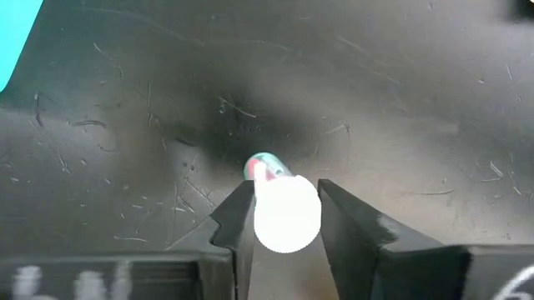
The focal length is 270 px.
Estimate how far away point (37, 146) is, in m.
0.143
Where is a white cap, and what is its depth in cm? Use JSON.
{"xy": [288, 202], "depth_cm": 9.8}
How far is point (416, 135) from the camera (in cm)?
16.6
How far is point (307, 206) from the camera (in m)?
0.099
